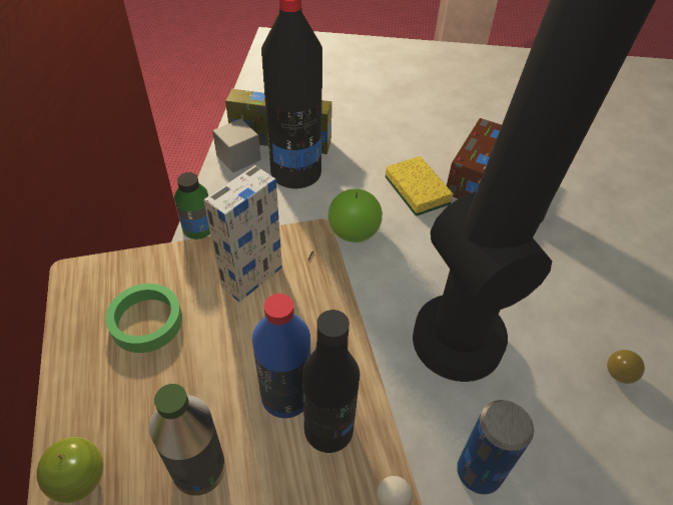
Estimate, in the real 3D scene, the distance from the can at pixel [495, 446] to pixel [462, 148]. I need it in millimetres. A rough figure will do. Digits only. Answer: 525
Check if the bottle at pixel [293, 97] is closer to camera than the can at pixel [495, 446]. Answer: no
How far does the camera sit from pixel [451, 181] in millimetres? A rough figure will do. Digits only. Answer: 967
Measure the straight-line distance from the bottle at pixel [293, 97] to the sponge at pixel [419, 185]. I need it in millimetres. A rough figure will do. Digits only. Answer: 255
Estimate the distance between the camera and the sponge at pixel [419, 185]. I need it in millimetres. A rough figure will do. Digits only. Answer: 968
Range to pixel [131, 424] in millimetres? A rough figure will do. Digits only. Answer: 714
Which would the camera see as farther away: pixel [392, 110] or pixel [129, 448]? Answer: pixel [392, 110]
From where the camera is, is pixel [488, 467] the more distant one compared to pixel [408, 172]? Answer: no
